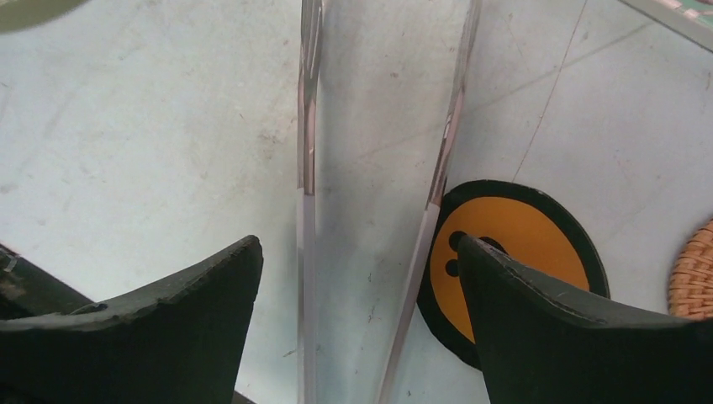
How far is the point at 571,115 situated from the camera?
0.579 feet

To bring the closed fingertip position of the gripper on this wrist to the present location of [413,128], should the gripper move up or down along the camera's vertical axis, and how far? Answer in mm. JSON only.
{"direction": "up", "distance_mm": 55}

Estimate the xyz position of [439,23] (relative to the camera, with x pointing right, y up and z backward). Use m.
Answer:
(0.042, 0.095, -0.191)

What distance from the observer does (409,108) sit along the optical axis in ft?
0.597

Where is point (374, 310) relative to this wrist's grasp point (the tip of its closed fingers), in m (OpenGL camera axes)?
(0.007, -0.031, -0.013)

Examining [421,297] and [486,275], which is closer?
[486,275]

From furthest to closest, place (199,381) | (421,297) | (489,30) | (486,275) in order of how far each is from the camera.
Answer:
1. (489,30)
2. (421,297)
3. (486,275)
4. (199,381)

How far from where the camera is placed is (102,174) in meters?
0.183

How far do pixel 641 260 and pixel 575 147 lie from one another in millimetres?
58

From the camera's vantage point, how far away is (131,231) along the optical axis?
176mm

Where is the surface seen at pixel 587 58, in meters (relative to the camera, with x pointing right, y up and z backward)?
(0.116, 0.073, -0.182)

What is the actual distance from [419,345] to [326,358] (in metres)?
0.041

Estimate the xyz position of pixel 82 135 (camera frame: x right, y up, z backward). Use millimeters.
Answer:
(-146, 36, -189)

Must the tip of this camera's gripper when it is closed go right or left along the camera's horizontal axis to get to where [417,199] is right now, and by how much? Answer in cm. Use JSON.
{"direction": "right", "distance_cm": 2.8}

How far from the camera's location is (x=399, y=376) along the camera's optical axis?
0.511 ft

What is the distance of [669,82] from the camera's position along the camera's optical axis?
177mm

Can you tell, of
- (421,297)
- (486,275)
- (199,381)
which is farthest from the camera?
(421,297)

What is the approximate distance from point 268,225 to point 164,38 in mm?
123

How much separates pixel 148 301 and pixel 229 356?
41 millimetres

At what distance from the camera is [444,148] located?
0.177m

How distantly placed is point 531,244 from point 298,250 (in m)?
0.107

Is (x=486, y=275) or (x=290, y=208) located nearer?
(x=486, y=275)

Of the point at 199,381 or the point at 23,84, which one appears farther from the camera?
the point at 23,84

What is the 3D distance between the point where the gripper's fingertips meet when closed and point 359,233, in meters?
0.021

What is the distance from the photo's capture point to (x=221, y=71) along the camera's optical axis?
19.2 centimetres

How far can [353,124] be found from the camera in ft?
0.596

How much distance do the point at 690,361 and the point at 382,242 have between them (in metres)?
0.126
